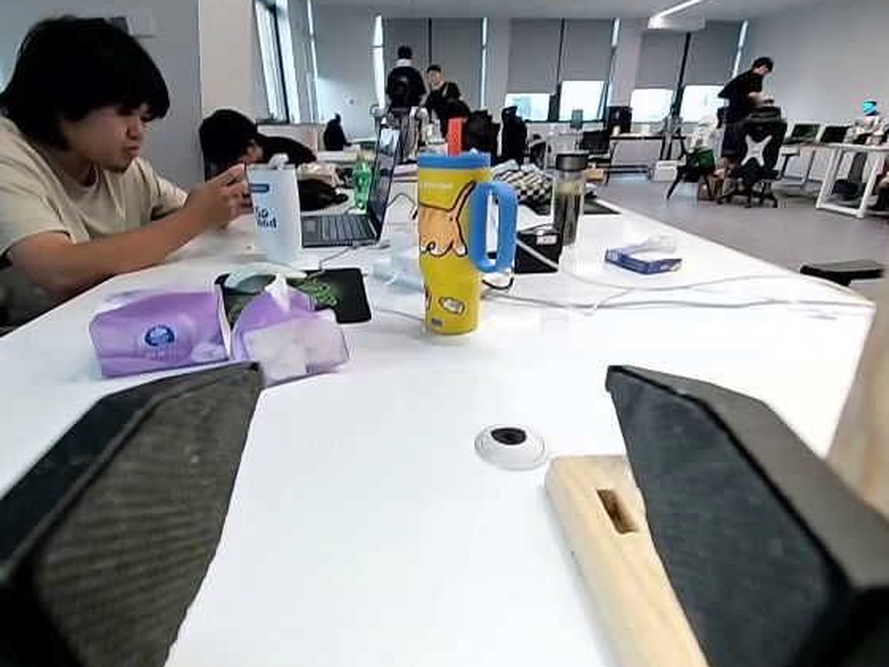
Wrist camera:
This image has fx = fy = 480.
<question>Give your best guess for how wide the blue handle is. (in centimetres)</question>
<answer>5.1 cm</answer>
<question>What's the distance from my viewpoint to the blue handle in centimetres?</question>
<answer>49.1 cm</answer>
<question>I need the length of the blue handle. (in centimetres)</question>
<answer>9.6 cm</answer>
